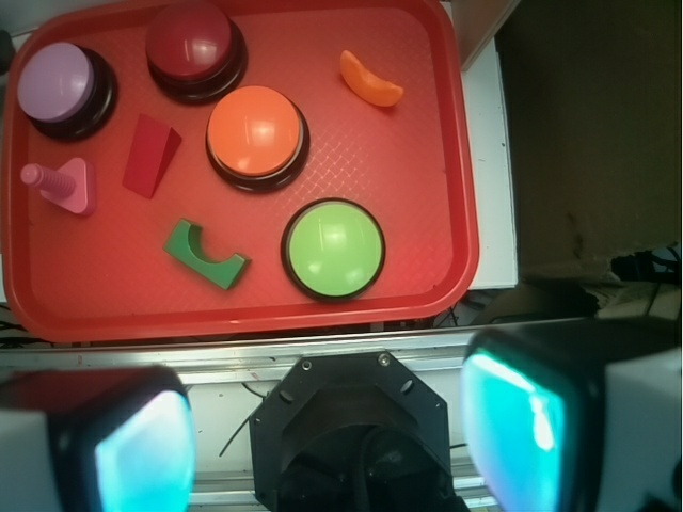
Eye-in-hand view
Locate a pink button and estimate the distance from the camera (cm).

(63, 88), 28 centimeters

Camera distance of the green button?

27 centimeters

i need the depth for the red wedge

31 centimeters

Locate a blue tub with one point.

This photo doesn't show any blue tub.

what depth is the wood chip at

I don't see the wood chip anywhere in the frame.

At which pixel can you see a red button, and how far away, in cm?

(194, 45), 28 centimeters

